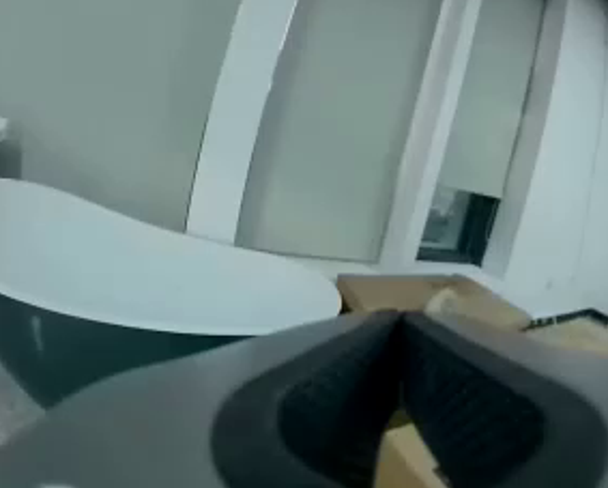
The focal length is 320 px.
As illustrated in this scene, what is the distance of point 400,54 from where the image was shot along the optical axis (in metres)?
1.49

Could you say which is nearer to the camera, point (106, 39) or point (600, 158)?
point (106, 39)

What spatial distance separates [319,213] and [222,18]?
1076 mm

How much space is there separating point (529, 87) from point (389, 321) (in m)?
2.50

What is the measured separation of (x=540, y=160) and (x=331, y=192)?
143.8cm

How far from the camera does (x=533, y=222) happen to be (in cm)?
190.6

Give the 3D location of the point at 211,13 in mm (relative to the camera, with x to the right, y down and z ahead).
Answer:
(-477, -993, 1250)

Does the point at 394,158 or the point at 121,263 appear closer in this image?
the point at 121,263

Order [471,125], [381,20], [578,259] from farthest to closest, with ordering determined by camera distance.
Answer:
[578,259] > [471,125] > [381,20]

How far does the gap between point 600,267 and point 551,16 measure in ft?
7.99

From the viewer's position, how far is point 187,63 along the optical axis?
1.32 meters

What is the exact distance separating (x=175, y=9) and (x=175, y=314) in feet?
4.33

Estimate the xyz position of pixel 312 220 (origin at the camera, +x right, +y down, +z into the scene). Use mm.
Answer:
(43, -123, 1743)

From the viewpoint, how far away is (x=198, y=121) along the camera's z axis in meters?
1.43

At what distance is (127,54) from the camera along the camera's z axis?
1253mm

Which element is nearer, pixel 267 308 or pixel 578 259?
pixel 267 308

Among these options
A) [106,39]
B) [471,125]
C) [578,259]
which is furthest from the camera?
[578,259]

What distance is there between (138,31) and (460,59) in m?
1.60

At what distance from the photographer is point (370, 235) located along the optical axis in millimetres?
1862

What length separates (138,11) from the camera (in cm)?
118.7

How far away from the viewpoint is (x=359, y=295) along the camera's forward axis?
127.1 centimetres

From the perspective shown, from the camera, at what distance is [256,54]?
121.6cm

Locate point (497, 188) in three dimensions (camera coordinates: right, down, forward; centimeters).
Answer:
(135.2, -34.6, 199.9)
